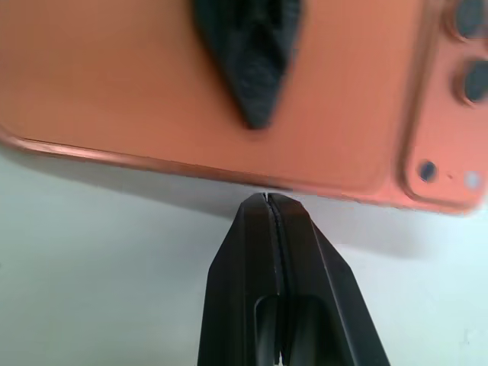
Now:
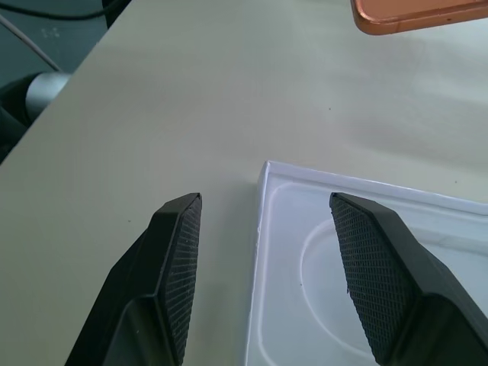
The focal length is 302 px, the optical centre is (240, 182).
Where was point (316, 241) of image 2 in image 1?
out of view
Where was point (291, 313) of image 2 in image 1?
out of view
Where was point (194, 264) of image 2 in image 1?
on the gripper
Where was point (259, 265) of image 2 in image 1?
out of view
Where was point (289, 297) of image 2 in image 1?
out of view
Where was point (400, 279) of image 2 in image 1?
on the gripper
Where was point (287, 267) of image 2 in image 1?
out of view
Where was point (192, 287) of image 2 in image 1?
on the gripper
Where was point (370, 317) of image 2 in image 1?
on the gripper
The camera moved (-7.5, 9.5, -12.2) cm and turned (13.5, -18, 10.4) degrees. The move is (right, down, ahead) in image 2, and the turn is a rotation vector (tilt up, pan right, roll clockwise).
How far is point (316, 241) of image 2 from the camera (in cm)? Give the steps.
In image 1: out of view, so can't triangulate
Estimated depth ≈ 14.1 cm
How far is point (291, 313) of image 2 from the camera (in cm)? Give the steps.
In image 1: out of view, so can't triangulate
Estimated depth ≈ 12.0 cm
